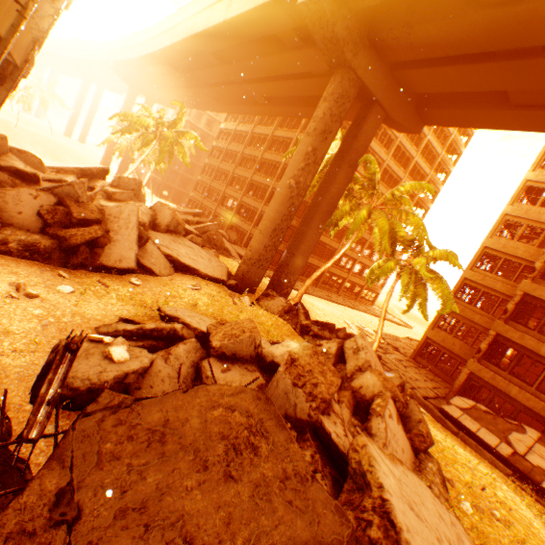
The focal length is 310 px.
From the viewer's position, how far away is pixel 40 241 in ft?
31.8

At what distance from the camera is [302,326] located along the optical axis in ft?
47.4

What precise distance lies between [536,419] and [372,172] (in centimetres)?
1718

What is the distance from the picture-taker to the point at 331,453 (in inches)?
219

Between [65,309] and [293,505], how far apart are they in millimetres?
7584

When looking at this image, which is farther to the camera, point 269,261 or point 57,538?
point 269,261

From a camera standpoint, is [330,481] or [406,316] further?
[406,316]

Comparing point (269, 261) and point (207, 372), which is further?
point (269, 261)

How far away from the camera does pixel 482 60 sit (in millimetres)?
14206

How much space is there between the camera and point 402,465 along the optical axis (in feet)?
17.5

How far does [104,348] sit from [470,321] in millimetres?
28111

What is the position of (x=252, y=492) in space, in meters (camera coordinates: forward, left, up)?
(3.27, 0.22, -2.35)

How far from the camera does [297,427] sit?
5998 millimetres

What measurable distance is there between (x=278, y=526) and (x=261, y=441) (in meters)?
0.95

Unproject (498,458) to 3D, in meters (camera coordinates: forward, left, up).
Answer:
(15.68, -11.12, -9.16)

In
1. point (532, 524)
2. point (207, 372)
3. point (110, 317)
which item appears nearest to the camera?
point (207, 372)

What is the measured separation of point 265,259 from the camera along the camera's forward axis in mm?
18547

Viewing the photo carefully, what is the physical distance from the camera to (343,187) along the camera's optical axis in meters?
19.8

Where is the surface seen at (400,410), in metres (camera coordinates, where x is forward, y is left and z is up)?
(9.43, -3.83, -4.17)

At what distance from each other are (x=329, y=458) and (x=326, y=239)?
1336 inches

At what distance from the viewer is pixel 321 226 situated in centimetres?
2008

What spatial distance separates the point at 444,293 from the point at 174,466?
54.8ft

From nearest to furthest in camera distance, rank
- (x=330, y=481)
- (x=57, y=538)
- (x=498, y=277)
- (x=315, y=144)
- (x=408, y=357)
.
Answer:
(x=57, y=538), (x=330, y=481), (x=315, y=144), (x=498, y=277), (x=408, y=357)
